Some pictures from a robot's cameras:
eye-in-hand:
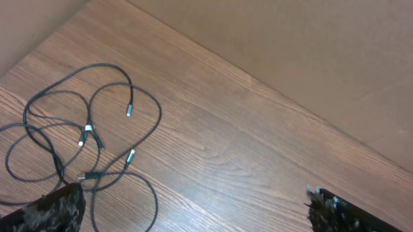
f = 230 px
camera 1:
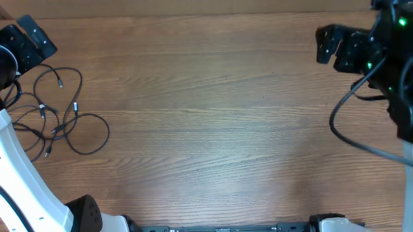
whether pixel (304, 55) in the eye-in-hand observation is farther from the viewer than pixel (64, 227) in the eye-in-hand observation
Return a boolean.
true

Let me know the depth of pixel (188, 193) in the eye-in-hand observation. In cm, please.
51.3

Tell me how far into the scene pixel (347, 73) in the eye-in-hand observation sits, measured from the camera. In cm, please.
52.3

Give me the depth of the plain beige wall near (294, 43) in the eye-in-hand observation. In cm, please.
52.7

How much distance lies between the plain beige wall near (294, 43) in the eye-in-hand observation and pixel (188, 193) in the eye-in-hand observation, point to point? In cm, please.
41.0

